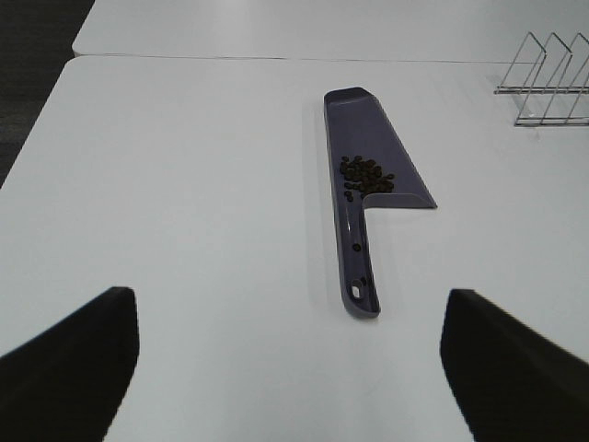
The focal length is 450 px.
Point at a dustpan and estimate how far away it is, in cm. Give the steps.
Location: (363, 152)
Edges: (333, 205), (430, 196)
Apparent size = sqrt((430 - 333)^2 + (205 - 196)^2) = 97 px
Physical size ≈ 11.2 cm
Distance from the camera = focal length * physical size / apparent size = 450 * 11.2 / 97 = 52.0 cm
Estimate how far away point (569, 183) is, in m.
0.53
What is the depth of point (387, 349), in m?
0.39
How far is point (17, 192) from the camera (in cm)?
47.7
